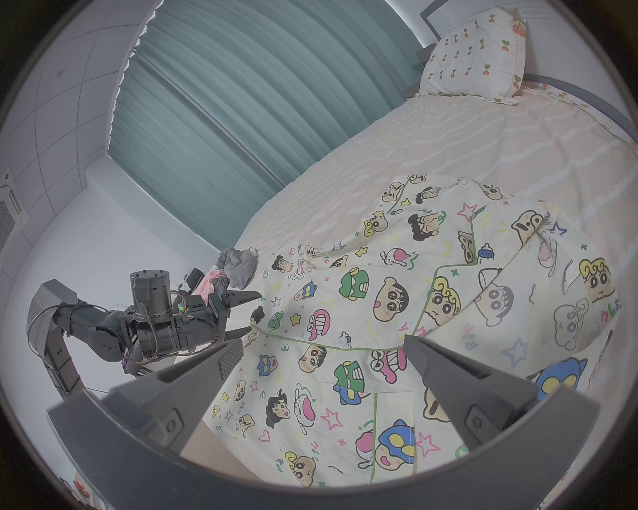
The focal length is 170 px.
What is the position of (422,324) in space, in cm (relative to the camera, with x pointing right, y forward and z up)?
(10.4, 15.0, -6.9)

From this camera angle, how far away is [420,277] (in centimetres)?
18.8

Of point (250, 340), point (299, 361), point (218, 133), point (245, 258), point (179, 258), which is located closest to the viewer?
point (299, 361)

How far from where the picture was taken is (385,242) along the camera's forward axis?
0.261 meters

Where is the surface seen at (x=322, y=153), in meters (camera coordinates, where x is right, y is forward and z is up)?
(0.032, 1.371, 0.886)

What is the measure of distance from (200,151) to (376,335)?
2087 millimetres

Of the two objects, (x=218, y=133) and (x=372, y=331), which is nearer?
(x=372, y=331)

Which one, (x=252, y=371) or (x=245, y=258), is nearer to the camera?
(x=252, y=371)

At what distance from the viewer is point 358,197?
16.29 inches

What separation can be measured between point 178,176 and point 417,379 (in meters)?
2.487

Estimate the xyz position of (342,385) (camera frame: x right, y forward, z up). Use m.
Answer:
(0.028, 0.170, -0.151)

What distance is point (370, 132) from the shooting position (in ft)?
2.495

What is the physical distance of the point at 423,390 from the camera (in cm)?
11.2

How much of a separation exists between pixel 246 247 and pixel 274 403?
884 millimetres

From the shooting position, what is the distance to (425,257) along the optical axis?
196 mm

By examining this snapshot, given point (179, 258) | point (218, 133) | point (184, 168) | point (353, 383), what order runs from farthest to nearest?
1. point (179, 258)
2. point (184, 168)
3. point (218, 133)
4. point (353, 383)

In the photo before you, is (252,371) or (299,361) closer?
(299,361)

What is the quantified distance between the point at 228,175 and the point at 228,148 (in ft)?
0.948

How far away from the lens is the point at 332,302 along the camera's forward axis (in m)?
0.265

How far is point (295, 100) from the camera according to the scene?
105.5 centimetres

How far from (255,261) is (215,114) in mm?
1525

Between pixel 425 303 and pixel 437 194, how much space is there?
0.180 meters

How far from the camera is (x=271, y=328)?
312 mm
